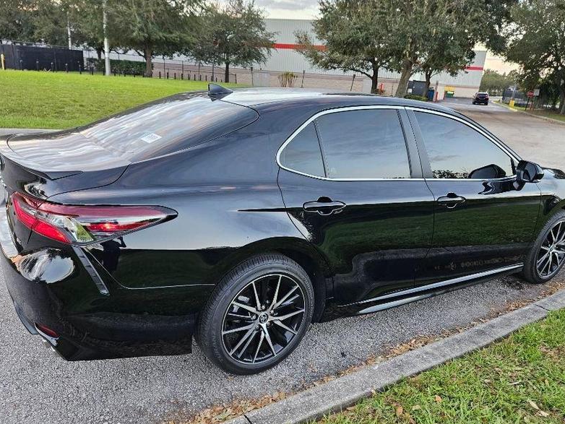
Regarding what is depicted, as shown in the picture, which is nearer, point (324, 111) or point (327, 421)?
point (327, 421)

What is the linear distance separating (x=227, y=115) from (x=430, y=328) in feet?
7.16

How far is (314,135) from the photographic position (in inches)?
107

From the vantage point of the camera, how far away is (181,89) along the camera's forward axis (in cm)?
2327

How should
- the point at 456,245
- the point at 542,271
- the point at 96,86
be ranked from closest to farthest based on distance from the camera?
the point at 456,245 < the point at 542,271 < the point at 96,86

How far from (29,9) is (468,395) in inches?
2902

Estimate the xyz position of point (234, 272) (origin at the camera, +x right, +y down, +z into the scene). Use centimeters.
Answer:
(-26, 33, 235)

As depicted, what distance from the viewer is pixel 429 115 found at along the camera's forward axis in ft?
10.7

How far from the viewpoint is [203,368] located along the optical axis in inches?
107

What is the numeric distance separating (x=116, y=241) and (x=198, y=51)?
51137 mm

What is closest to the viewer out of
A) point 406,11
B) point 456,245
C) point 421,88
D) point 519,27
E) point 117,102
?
point 456,245

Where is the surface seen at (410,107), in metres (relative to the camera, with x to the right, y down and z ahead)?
(0.92, -0.75, 3.20)

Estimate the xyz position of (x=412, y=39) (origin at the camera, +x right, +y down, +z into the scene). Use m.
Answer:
(6.37, -8.42, 21.82)

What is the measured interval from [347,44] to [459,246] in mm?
23005

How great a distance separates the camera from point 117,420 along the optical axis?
2.23m

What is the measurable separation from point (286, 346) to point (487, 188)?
77.4 inches

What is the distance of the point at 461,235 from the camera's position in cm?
328

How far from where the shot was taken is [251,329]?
8.32 feet

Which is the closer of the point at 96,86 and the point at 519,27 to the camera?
the point at 96,86

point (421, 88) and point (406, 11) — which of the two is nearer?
point (406, 11)

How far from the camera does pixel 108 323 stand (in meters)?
2.13

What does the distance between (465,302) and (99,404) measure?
298cm

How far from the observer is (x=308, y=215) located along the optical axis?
8.29 ft
